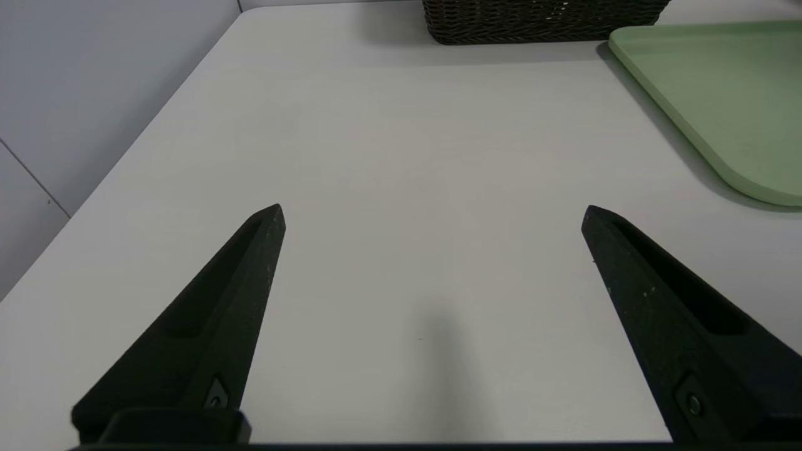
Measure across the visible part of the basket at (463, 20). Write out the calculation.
Real size ≈ 23.9 cm
Edges: (427, 22), (654, 22)
Size in pixels = 654 − 427 = 227 px
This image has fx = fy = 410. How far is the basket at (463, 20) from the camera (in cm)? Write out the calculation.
Distance = focal length × real size / size in pixels = 410 × 23.9 / 227 = 43.2 cm
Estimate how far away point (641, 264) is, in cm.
9.2
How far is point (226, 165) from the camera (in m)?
0.302
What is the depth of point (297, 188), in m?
0.279
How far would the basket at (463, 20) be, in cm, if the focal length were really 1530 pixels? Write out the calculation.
Distance = focal length × real size / size in pixels = 1530 × 23.9 / 227 = 161.1 cm
